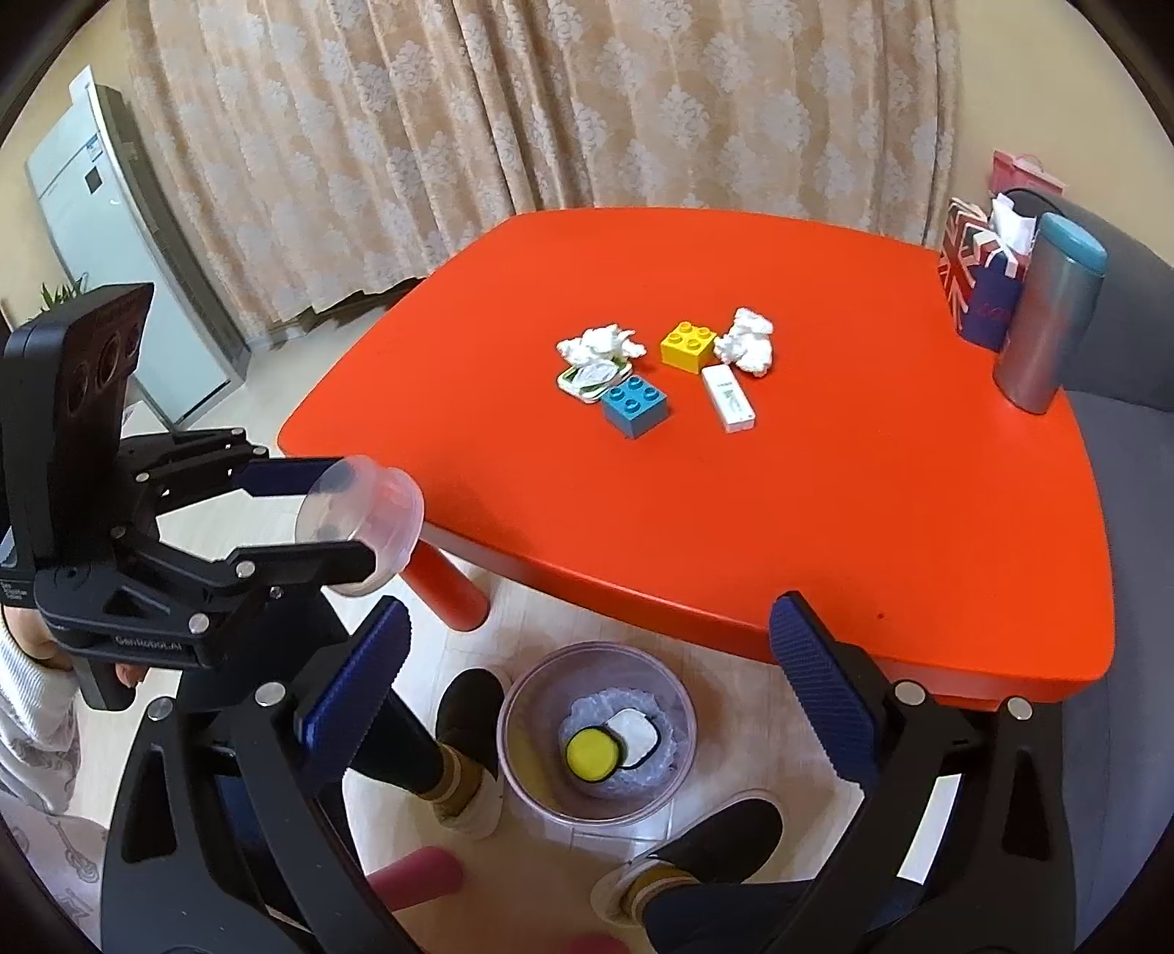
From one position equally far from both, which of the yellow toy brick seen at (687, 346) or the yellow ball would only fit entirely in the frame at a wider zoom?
The yellow ball.

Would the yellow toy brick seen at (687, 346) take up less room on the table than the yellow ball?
Yes.

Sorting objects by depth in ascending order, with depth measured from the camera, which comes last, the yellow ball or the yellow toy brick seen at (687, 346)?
The yellow ball.

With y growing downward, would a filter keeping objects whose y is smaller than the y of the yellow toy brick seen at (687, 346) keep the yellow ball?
No.

